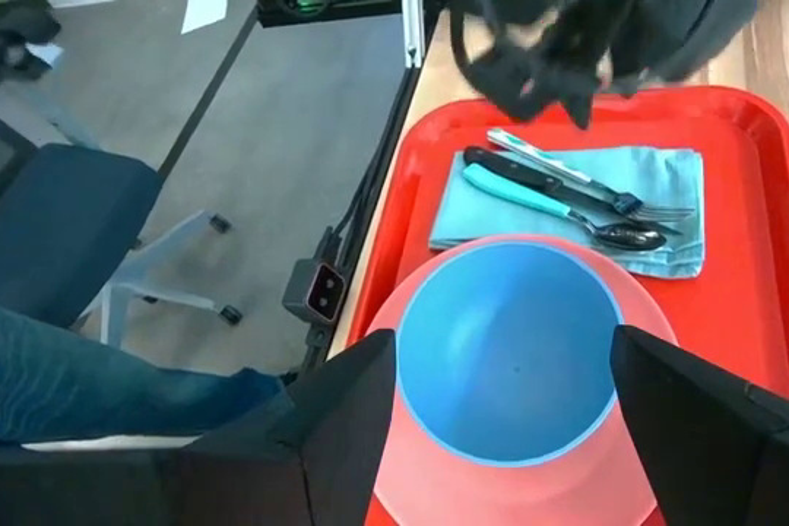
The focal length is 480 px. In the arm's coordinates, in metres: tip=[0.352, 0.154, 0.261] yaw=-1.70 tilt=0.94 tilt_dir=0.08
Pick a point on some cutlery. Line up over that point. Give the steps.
Cutlery: at (627, 235)
Going straight down, the gripper lands at: (579, 484)
Offset right in the image ≈ 0.064 m
Offset up in the image ≈ 0.186 m
Image right, in the arm's axes = (cos(yaw), sin(yaw)) = (cos(-1.70), sin(-1.70)) = (-0.129, -0.992)
Image up, in the arm's axes = (-sin(yaw), cos(yaw)) = (0.992, -0.129)
Move = offset right × image right + offset up × image up = 0.064 × (-0.129, -0.992) + 0.186 × (0.992, -0.129) = (0.176, -0.087) m
Goal = tip + move = (0.352, 0.154) + (0.176, -0.087) = (0.528, 0.067) m
Length of the move = √(0.176² + (-0.087)²) = 0.196 m
Lined up already (within 0.02 m)? 0.196 ≥ 0.02, so no
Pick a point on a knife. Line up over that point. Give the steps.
Knife: at (500, 165)
Going straight down, the gripper lands at: (579, 484)
Offset right in the image ≈ -0.038 m
Offset up in the image ≈ 0.282 m
Image right, in the arm's axes = (cos(yaw), sin(yaw)) = (cos(-1.70), sin(-1.70)) = (-0.129, -0.992)
Image up, in the arm's axes = (-sin(yaw), cos(yaw)) = (0.992, -0.129)
Move = offset right × image right + offset up × image up = -0.038 × (-0.129, -0.992) + 0.282 × (0.992, -0.129) = (0.285, 0.001) m
Goal = tip + move = (0.352, 0.154) + (0.285, 0.001) = (0.637, 0.155) m
Length of the move = √(0.285² + 0.001²) = 0.285 m
Lined up already (within 0.02 m)? 0.285 ≥ 0.02, so no
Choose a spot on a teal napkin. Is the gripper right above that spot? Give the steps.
Teal napkin: at (659, 174)
Going straight down, the gripper lands at: (579, 484)
Offset right in the image ≈ 0.101 m
Offset up in the image ≈ 0.245 m
Image right, in the arm's axes = (cos(yaw), sin(yaw)) = (cos(-1.70), sin(-1.70)) = (-0.129, -0.992)
Image up, in the arm's axes = (-sin(yaw), cos(yaw)) = (0.992, -0.129)
Move = offset right × image right + offset up × image up = 0.101 × (-0.129, -0.992) + 0.245 × (0.992, -0.129) = (0.230, -0.132) m
Goal = tip + move = (0.352, 0.154) + (0.230, -0.132) = (0.582, 0.022) m
Length of the move = √(0.230² + (-0.132)²) = 0.265 m
Lined up (within 0.02 m)? 0.265 ≥ 0.02, so no
